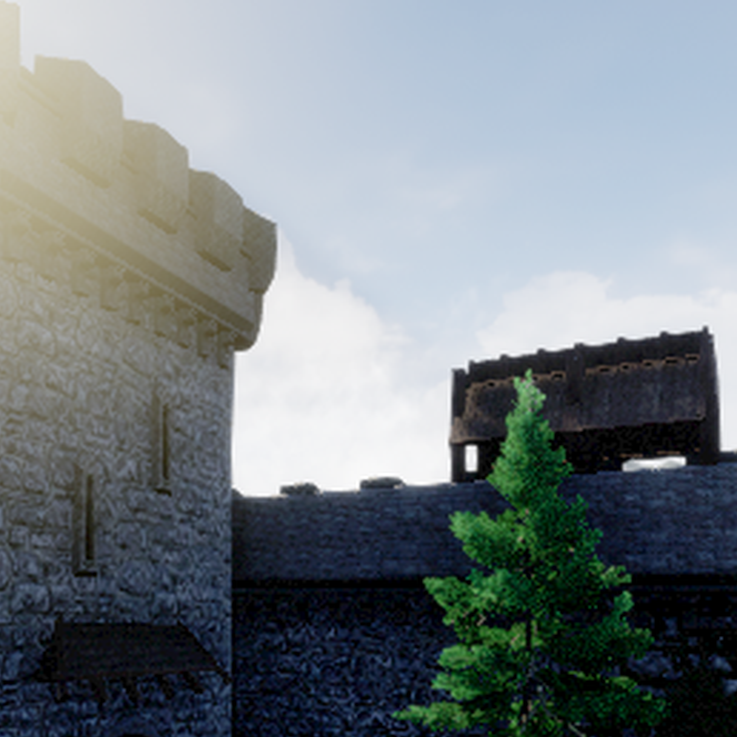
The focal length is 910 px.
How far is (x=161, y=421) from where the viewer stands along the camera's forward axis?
20.6m

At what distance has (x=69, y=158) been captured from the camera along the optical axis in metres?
17.7

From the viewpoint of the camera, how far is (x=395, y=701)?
82.9ft

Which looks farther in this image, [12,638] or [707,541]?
[707,541]

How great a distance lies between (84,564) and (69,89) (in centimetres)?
900

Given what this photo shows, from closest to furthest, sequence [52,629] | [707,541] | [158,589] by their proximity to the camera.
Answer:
[52,629]
[158,589]
[707,541]

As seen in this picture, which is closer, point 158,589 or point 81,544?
point 81,544

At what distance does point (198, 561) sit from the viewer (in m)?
21.6

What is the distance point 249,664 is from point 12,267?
15311 millimetres

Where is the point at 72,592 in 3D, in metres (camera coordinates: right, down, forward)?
(-5.71, 4.27, 16.81)

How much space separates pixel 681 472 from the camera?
24113 millimetres

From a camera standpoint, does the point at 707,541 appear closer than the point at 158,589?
No

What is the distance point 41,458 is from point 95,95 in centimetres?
699

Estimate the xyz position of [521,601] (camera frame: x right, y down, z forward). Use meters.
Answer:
(2.66, 4.17, 16.84)

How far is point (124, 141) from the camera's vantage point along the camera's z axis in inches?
810

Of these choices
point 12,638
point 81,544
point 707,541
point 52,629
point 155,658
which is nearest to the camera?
point 12,638

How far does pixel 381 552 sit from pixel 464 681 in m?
10.0

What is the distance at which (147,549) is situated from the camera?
19.5 meters

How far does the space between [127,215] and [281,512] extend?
10966 millimetres

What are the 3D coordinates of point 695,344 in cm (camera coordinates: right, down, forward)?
(810, -31, 2700)

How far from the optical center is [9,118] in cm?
1621

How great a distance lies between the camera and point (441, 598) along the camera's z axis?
58.6 ft

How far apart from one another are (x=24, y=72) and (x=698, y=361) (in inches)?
710
